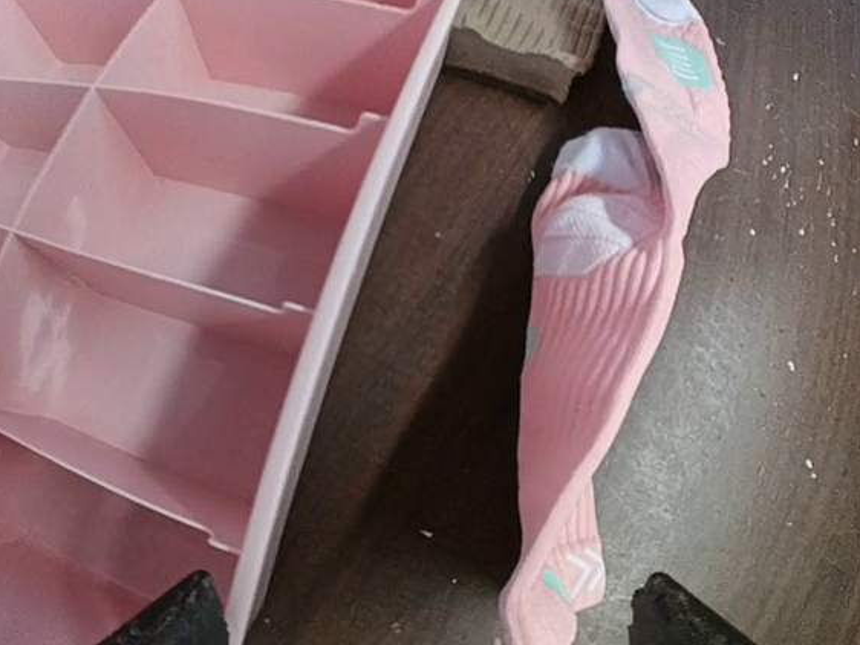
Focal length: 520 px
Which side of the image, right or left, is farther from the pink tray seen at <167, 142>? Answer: right
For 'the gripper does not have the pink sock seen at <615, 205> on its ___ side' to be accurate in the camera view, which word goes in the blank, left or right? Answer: left
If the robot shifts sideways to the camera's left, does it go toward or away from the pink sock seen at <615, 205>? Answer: away from
